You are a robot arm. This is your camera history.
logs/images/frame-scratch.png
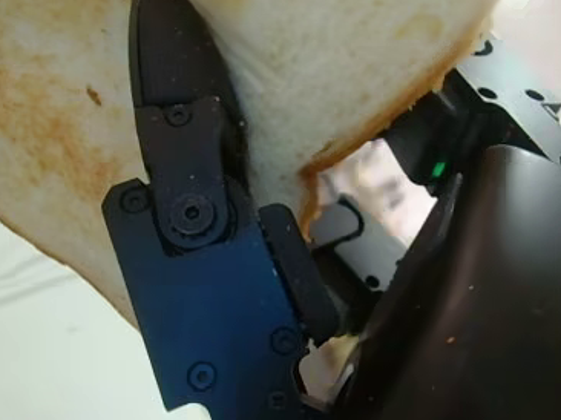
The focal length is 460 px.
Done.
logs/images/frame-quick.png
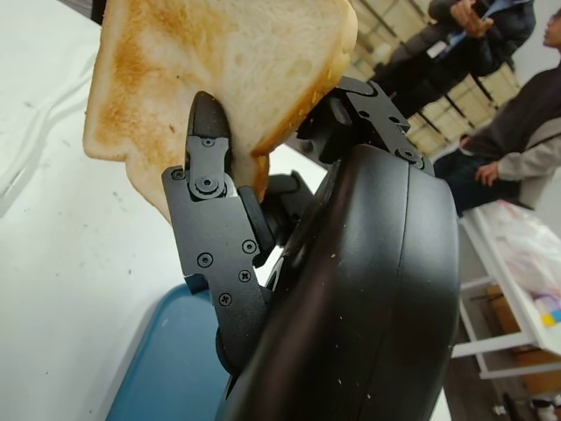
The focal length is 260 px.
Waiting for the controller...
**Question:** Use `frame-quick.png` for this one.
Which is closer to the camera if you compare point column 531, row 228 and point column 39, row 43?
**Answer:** Point column 39, row 43 is closer.

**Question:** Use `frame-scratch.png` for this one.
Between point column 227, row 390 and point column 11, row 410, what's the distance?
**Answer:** They're about 0.352 meters apart.

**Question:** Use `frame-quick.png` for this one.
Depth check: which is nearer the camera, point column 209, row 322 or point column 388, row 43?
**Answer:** Point column 209, row 322 is nearer the lens.

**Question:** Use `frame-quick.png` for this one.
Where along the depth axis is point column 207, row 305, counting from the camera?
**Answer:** That's 0.248 meters.

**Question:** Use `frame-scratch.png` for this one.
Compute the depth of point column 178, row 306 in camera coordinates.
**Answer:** Estimated at 0.073 meters.

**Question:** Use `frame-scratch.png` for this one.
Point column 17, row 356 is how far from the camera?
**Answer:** Looks like 0.358 meters.

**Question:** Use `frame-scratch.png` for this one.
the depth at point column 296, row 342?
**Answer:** 0.069 meters or so.

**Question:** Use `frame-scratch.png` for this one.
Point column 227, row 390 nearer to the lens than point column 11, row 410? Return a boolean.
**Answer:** true

